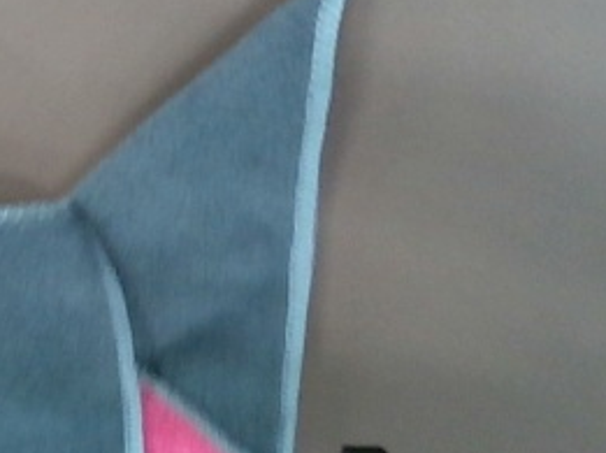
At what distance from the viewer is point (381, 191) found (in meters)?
0.29

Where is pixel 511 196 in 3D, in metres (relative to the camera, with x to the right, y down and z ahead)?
(0.064, -0.010, 0.297)

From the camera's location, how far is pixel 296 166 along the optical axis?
274mm

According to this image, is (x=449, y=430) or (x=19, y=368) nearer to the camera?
(x=19, y=368)

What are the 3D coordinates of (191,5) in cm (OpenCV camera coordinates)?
(-3.3, -6.6, 26.5)

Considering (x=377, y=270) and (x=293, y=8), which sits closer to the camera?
(x=293, y=8)

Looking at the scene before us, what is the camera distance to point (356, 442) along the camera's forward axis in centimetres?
32.3

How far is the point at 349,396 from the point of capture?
0.32 m

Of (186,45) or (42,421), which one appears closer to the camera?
(186,45)

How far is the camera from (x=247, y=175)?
0.28 m

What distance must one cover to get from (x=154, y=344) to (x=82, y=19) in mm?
108

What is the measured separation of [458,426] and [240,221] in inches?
4.19

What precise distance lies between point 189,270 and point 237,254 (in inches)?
0.65

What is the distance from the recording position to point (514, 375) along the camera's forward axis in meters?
0.32

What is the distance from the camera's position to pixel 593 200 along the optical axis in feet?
0.99

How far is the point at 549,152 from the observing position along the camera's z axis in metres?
0.29

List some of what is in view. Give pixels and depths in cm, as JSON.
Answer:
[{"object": "towel", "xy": [91, 342], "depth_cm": 27.9}]
